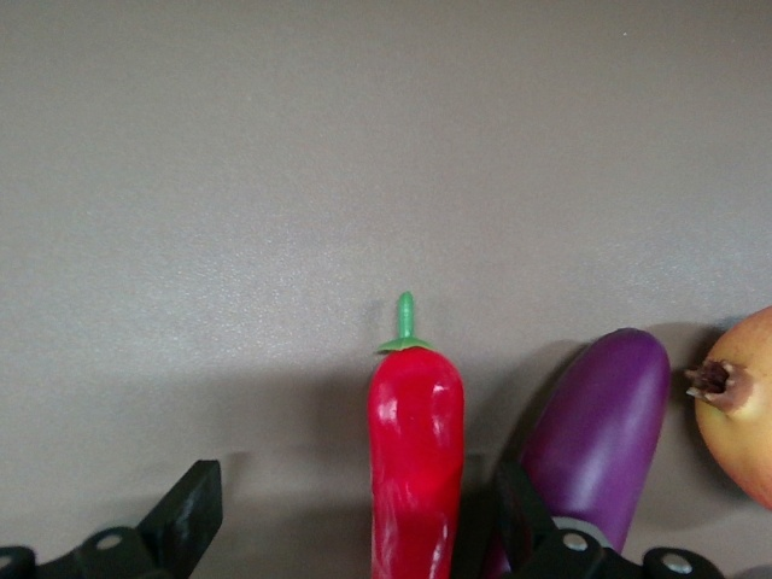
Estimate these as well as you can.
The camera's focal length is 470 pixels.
Operator: Work out the vector from the gripper's fingertips to the red chili pepper, giving x, y, z in m along the camera axes x right, y up, z backward.
Robot: (0.019, 0.012, 0.021)
Operator: Give the vector from the gripper fingertips to the purple eggplant in m, in the camera frame with x right, y up, z backward.
Robot: (0.076, 0.017, 0.019)
